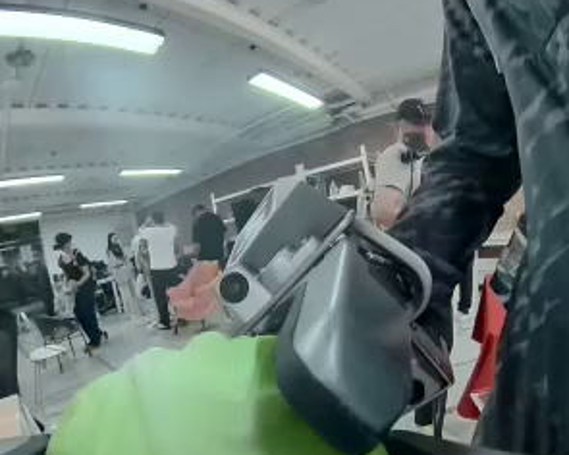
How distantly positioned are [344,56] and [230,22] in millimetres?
1719

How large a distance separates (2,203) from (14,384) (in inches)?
195.20

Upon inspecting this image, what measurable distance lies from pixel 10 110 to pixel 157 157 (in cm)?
291.1

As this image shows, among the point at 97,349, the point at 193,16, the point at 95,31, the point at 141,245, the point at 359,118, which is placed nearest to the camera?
the point at 95,31

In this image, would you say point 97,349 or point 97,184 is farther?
point 97,184

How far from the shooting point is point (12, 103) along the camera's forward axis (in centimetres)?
211.5

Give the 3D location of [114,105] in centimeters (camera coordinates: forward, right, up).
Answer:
(306.9, -193.4, 157.1)

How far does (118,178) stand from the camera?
4.802m

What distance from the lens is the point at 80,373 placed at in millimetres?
2235

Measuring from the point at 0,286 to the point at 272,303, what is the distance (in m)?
5.800

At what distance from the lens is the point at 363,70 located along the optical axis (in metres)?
3.734

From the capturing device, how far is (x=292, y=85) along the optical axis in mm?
3049

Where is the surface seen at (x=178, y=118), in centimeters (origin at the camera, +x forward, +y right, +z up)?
(397.7, -144.5, 162.1)

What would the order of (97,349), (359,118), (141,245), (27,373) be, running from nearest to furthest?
(27,373) → (97,349) → (141,245) → (359,118)

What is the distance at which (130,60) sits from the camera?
7.916ft

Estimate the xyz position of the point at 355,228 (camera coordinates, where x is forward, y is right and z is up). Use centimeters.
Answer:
(15.2, 3.6, 0.0)

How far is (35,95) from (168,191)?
304.1cm

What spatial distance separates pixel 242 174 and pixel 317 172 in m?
1.508

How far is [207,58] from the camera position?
2804 mm

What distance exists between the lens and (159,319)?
3553 mm

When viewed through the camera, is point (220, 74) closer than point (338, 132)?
Yes

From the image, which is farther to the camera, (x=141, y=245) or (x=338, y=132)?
(x=338, y=132)

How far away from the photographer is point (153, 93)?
314.3 centimetres
